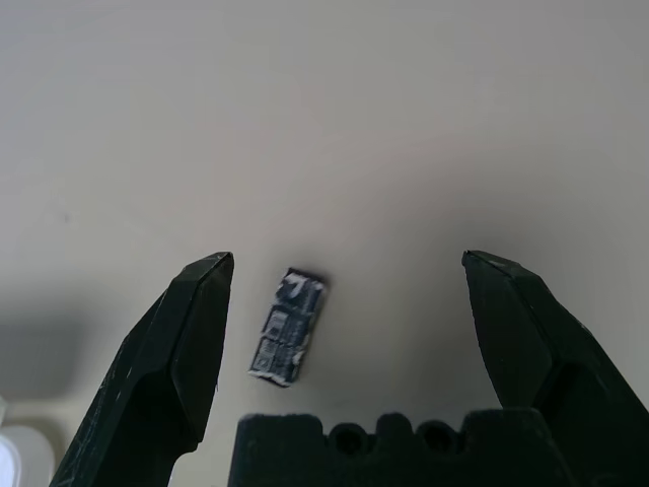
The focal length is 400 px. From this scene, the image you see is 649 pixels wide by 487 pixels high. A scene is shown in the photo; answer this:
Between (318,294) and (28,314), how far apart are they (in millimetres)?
133

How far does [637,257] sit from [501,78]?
0.326ft

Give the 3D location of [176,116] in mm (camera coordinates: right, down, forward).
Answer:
(-72, -65, 205)

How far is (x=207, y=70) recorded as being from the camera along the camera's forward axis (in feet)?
0.69

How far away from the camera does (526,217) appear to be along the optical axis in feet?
0.55

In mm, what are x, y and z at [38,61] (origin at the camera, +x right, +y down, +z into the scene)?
(-160, -104, 226)

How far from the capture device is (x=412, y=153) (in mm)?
183

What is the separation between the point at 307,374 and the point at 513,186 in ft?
0.39

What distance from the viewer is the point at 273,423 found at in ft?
0.21

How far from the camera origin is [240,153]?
0.19 metres

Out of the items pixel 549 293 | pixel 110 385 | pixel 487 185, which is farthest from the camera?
pixel 487 185

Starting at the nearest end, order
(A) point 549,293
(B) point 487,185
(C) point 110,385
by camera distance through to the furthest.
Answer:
1. (C) point 110,385
2. (A) point 549,293
3. (B) point 487,185

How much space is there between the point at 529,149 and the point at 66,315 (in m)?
0.22

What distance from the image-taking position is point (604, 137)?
0.577 ft

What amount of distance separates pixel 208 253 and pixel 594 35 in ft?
0.70

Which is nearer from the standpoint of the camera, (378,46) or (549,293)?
(549,293)

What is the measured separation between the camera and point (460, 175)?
0.582 ft

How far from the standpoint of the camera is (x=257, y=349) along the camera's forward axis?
164 mm

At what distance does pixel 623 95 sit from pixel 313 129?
0.14 meters

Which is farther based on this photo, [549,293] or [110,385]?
[549,293]

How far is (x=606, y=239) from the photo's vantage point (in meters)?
0.16

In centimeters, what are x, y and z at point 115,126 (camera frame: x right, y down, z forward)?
(-10.6, -6.1, 20.7)

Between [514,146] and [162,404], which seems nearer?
[162,404]
